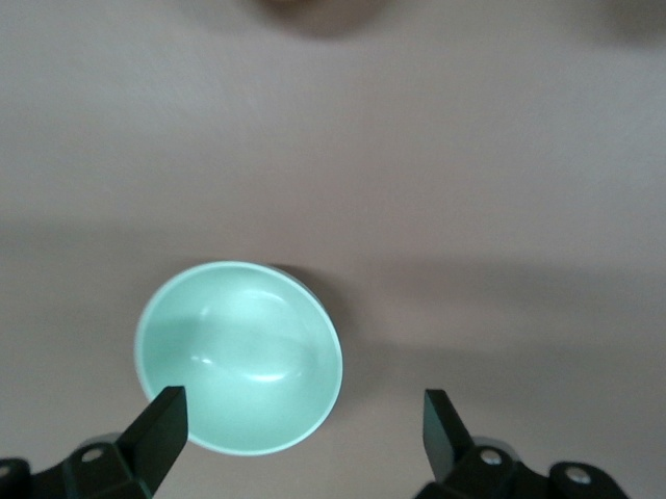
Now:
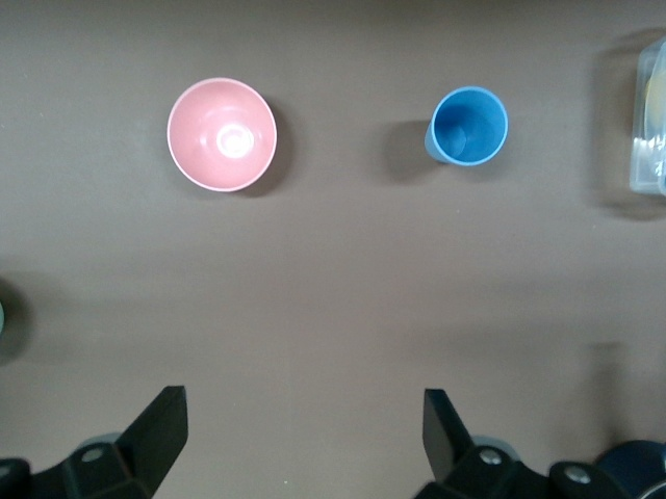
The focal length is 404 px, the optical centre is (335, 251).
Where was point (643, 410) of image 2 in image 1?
out of view
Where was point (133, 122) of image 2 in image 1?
out of view
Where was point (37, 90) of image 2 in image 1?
out of view
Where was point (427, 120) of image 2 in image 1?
out of view
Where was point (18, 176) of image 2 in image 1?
out of view
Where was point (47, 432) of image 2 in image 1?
out of view
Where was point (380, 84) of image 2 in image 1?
out of view
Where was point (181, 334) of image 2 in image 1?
[148, 293]
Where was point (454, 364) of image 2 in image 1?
[649, 419]
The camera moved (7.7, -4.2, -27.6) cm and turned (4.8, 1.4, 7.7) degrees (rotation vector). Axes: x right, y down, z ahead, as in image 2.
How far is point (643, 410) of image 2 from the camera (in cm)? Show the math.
In image 1: out of view, so can't triangulate
Depth ≈ 57.3 cm
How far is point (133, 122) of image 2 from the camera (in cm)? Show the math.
In image 1: out of view, so can't triangulate
Depth ≈ 54.6 cm
